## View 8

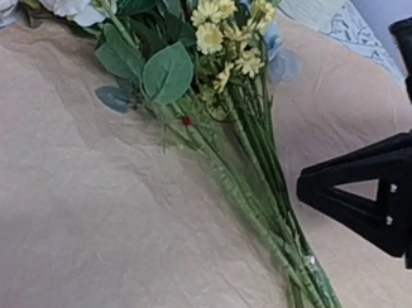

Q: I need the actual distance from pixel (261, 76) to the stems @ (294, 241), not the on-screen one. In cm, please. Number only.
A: 14.4
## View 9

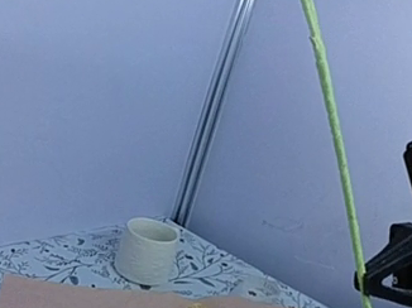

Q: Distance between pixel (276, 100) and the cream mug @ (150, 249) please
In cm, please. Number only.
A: 43.6
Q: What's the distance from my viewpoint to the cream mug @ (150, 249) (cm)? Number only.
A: 67.8
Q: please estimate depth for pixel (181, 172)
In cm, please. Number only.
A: 100.5
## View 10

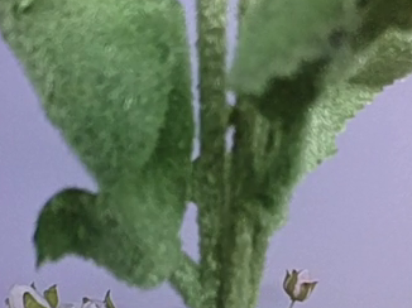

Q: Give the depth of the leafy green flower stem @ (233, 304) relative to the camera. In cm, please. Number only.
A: 7.1
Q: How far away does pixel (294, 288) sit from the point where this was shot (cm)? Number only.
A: 39.2
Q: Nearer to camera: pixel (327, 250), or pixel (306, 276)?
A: pixel (306, 276)
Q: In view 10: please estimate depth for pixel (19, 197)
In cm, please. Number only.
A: 46.0
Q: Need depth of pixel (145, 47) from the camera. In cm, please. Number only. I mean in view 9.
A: 77.3
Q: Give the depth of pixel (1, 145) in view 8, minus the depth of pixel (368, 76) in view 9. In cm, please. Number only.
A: -56.9
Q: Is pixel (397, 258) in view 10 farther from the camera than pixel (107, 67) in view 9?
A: no
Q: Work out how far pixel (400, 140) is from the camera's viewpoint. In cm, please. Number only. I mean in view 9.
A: 77.1
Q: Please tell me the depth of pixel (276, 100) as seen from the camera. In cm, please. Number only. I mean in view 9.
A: 92.0
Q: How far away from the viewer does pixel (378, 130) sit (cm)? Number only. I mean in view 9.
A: 79.4
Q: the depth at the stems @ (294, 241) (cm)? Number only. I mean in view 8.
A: 30.1
